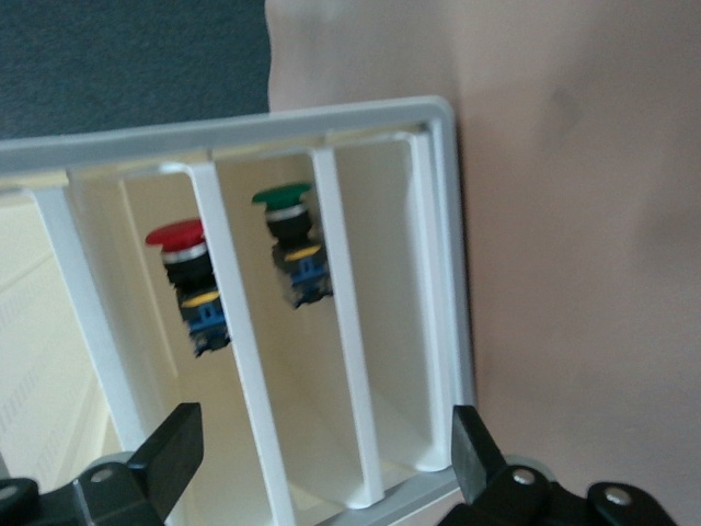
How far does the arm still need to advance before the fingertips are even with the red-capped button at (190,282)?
approx. 3.6 inches

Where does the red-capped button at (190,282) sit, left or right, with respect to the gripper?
left

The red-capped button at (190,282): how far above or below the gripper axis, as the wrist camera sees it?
up by 1.8 inches

